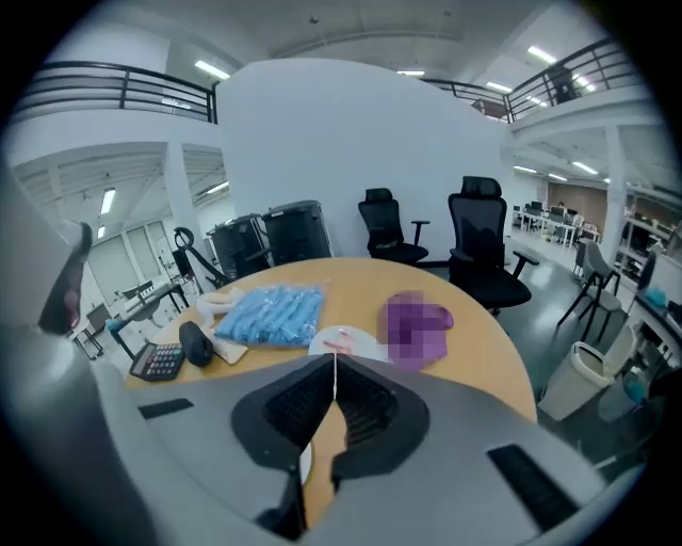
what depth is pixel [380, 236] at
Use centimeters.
Estimated at 164.5 cm.
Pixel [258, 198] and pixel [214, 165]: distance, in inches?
It comes to 67.1 in.
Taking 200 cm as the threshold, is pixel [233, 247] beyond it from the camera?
No
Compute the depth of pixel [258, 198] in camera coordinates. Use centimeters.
198.7 cm from the camera.
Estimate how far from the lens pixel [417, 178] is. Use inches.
Depth: 64.0 in.
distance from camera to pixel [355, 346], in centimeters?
Roughly 28.5 cm.
